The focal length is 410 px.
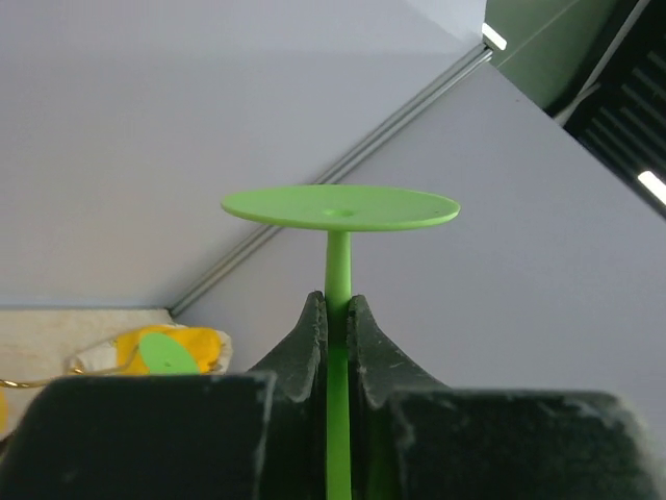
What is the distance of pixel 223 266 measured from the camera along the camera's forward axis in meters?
0.969

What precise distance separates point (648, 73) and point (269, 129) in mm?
2574

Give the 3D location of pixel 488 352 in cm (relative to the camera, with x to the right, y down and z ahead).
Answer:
(30.3, 20.5, 81.6)

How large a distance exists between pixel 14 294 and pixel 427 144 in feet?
2.670

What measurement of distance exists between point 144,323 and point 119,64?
563 mm

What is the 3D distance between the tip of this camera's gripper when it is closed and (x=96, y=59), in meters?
0.430

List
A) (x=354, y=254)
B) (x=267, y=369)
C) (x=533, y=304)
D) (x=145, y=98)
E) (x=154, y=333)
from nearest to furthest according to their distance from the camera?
1. (x=267, y=369)
2. (x=154, y=333)
3. (x=145, y=98)
4. (x=533, y=304)
5. (x=354, y=254)

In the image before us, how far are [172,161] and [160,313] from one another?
17.43 inches

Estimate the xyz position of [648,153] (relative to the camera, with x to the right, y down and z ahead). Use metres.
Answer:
(2.074, -0.647, 2.683)

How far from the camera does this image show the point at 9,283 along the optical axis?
0.597 m

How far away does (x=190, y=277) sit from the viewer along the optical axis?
0.951 m

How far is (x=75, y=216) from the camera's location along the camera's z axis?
0.574 metres

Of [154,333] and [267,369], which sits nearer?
[267,369]

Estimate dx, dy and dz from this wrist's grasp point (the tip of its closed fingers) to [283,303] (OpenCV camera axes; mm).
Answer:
(-127, 103, 791)

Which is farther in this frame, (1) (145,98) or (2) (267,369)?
(1) (145,98)

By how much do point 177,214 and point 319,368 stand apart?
27.61 inches

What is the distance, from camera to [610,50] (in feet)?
5.994

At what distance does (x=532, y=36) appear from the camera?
1386 millimetres

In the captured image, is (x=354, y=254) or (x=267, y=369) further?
(x=354, y=254)

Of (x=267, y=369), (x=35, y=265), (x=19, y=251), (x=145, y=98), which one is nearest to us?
(x=267, y=369)

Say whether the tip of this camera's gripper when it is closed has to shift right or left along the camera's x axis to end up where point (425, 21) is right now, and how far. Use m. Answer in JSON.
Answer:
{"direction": "right", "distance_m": 0.150}

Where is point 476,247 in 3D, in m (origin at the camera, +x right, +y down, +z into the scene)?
(0.288, -0.007, 0.850)

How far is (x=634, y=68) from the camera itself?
92.28 inches

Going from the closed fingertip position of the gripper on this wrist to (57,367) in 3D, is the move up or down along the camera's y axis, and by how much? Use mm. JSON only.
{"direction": "down", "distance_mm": 155}

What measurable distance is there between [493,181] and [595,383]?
439mm

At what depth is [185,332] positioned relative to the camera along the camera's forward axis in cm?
82.6

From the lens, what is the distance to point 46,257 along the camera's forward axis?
1.977ft
